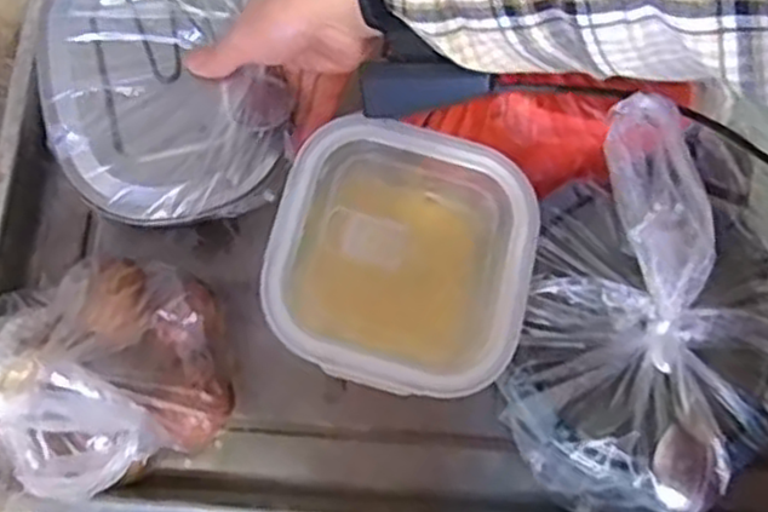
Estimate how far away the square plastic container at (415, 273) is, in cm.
45.3
